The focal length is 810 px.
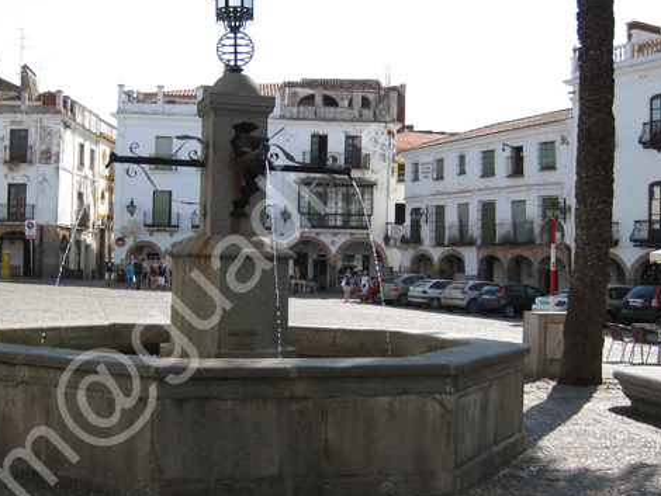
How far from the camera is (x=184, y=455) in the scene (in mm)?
4561

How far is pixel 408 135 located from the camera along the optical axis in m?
57.3

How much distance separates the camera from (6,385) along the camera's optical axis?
5088mm

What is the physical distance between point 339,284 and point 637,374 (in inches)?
1616

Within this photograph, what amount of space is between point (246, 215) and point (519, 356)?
228cm

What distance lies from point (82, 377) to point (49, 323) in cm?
281

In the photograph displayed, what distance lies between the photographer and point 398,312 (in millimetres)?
29922

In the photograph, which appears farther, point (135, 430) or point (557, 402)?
point (557, 402)

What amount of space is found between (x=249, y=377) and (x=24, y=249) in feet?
152

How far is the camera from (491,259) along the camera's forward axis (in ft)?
146

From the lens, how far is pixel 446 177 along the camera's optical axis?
46.6 meters

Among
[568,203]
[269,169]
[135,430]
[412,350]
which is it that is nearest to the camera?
[135,430]

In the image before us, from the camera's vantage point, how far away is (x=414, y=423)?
4878 millimetres

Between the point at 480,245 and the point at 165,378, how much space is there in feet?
131

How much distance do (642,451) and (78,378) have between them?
446 cm

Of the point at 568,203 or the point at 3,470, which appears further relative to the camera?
the point at 568,203

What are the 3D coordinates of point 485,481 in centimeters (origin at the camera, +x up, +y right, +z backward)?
(-154, 102, -542)

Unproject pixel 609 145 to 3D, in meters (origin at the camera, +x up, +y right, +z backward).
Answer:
(1.26, 3.41, -10.17)

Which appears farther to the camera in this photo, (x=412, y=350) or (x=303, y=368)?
(x=412, y=350)

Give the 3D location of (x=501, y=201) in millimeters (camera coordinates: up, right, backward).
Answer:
(2419, 8873, -42854)

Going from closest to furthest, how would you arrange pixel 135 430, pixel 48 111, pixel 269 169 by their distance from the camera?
pixel 135 430
pixel 269 169
pixel 48 111

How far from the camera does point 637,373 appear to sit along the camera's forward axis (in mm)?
8456

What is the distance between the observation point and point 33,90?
50.8 m
